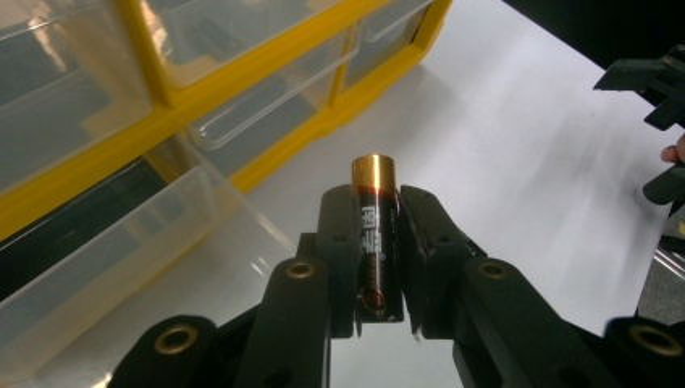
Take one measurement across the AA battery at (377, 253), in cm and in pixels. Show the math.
Real span ≈ 4.3 cm
Edges: (374, 155), (380, 320)
Span in the image = √((380 - 374)² + (320 - 155)²) = 165 px
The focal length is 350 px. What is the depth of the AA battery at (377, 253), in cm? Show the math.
Depth = focal length × real span / span in the image = 350 × 4.3 / 165 = 9.1 cm
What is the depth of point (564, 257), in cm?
29.8
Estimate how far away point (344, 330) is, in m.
0.076
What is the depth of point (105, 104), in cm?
12.5
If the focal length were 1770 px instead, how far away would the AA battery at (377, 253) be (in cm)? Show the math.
Depth = focal length × real span / span in the image = 1770 × 4.3 / 165 = 46.1 cm
